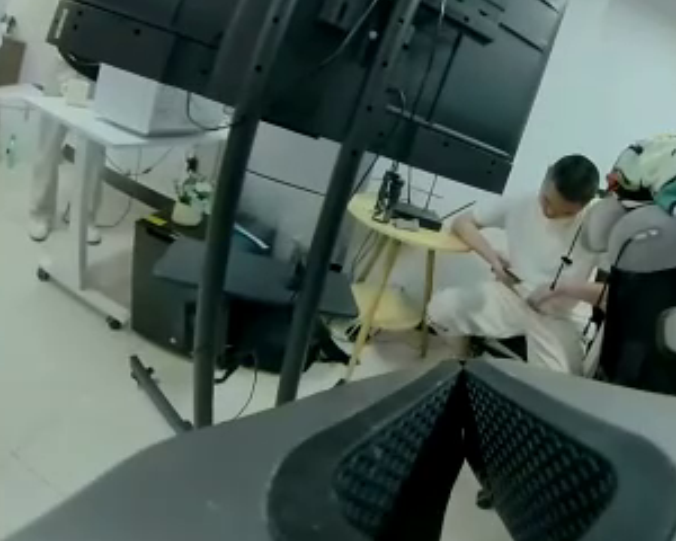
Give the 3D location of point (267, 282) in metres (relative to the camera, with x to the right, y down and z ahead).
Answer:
(-0.176, 0.032, 0.907)

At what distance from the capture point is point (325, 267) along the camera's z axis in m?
0.77

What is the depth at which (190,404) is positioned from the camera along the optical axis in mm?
1267

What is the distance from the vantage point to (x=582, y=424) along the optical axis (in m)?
0.06

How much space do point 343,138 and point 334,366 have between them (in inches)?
48.01

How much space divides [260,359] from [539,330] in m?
1.14

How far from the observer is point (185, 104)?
1.23 metres

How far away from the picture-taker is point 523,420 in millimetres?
77

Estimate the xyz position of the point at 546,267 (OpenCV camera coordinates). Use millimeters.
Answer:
(826, 20, 1219)

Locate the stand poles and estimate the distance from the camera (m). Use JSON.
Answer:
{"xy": [226, 190], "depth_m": 0.668}

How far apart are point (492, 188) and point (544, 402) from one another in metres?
0.89

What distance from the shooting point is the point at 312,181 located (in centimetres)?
153.5

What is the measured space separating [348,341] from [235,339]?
0.59m

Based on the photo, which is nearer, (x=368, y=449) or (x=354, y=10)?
(x=368, y=449)

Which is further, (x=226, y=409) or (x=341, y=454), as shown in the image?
(x=226, y=409)

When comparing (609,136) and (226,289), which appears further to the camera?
(609,136)

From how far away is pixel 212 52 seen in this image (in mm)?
649

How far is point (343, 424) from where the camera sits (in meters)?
0.09
